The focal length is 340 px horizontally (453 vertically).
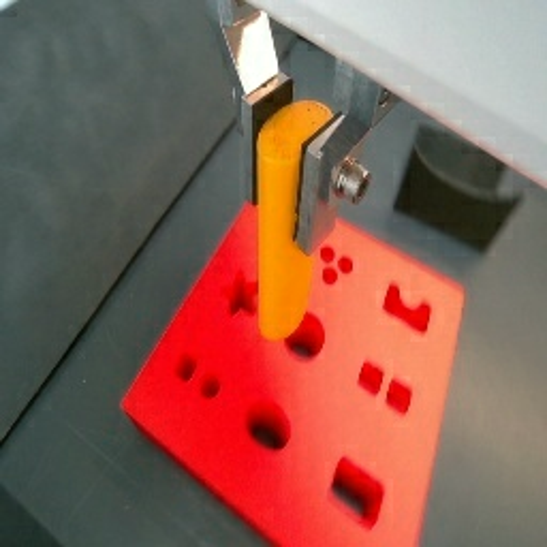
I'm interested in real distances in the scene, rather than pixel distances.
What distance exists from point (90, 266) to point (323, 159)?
1.045ft

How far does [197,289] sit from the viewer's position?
318mm

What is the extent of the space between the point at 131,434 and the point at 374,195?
1.191 feet

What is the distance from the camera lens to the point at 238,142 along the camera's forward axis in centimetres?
49.0

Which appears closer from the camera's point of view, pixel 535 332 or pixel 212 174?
pixel 535 332

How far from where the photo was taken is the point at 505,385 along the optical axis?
0.339 metres

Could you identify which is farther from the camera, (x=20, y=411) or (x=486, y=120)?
(x=20, y=411)

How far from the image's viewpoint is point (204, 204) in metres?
0.434

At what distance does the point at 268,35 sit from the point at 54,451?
1.047 ft

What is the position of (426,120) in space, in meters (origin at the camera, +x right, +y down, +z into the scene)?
(0.253, -0.185, 0.528)

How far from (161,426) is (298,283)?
0.162 meters

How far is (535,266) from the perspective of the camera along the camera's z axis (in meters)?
0.407

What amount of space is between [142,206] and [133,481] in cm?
22.5

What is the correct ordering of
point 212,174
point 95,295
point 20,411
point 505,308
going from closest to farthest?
1. point 20,411
2. point 95,295
3. point 505,308
4. point 212,174

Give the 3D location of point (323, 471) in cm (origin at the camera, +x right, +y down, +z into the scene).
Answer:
(4.3, 11.1, 25.2)

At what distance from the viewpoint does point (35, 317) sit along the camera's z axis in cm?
31.5

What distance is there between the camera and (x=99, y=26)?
372 millimetres

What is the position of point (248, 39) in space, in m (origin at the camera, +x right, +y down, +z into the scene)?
(-0.007, -0.065, 0.122)

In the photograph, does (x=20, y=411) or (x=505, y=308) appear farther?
(x=505, y=308)

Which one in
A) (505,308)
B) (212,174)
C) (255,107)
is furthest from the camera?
(212,174)

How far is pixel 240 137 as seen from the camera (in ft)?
1.625

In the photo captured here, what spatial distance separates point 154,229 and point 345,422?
0.280 metres

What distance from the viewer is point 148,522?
277mm
